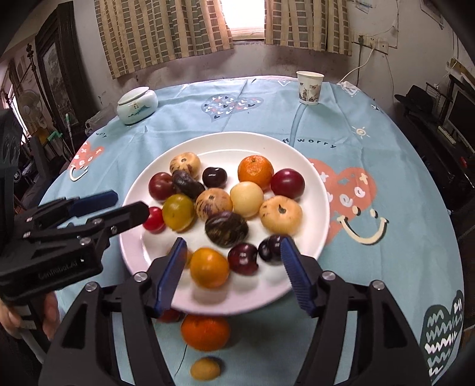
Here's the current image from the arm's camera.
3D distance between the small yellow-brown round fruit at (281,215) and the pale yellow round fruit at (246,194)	4.3 cm
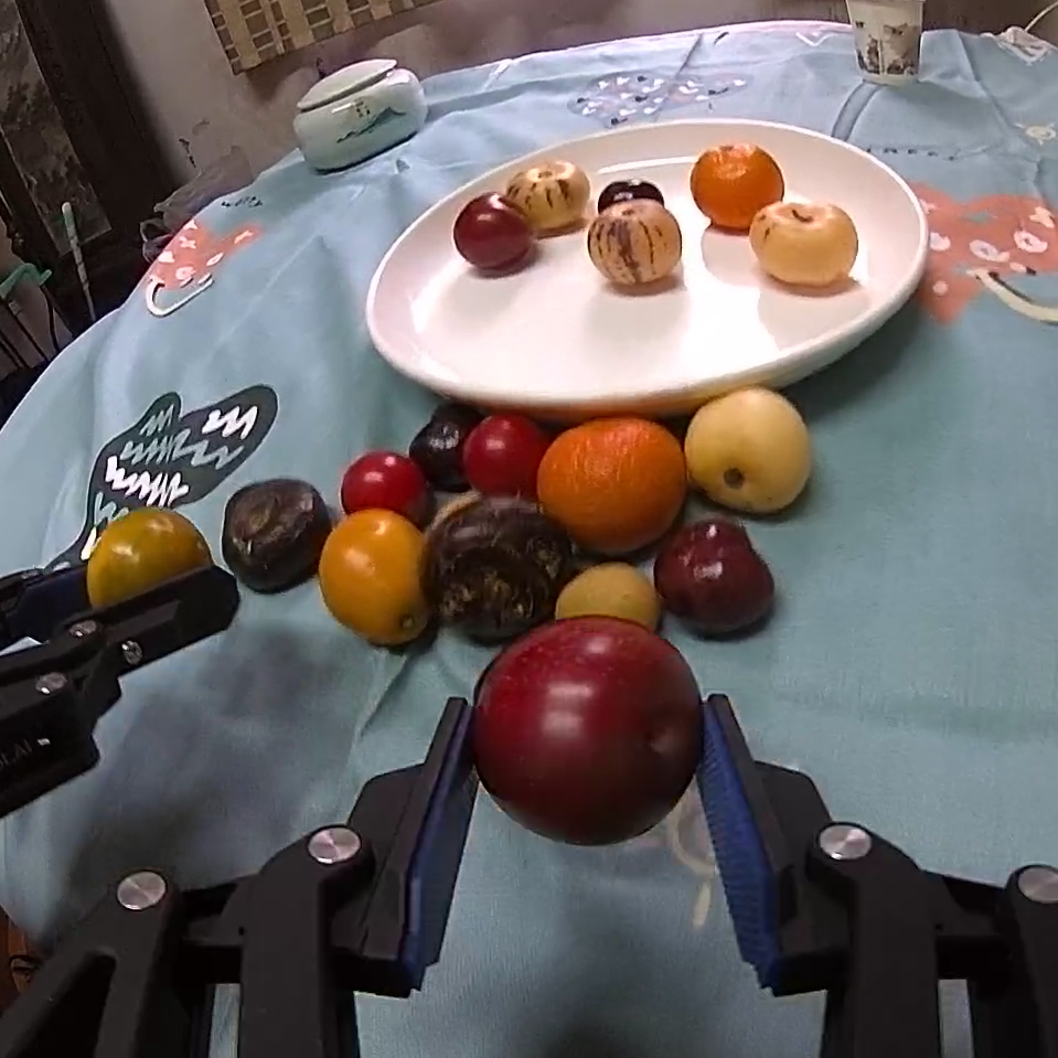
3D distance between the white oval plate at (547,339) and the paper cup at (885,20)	44.2 cm
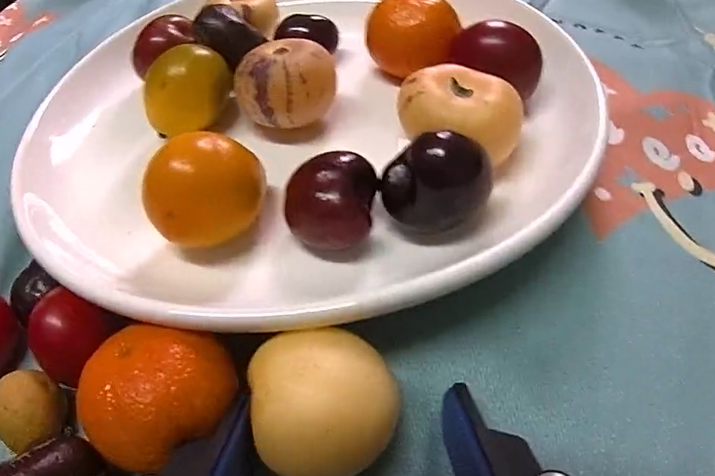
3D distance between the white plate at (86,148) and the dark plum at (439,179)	16.9 cm
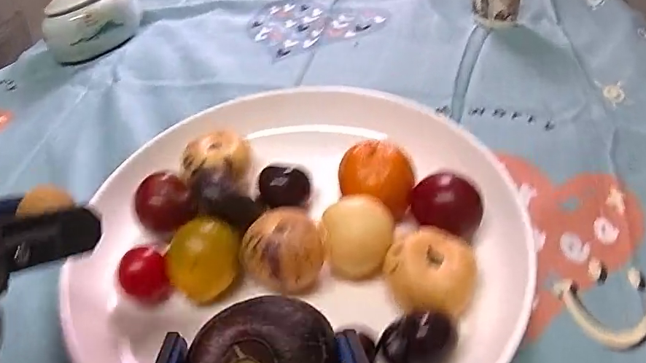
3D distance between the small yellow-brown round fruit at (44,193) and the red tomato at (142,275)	8.5 cm
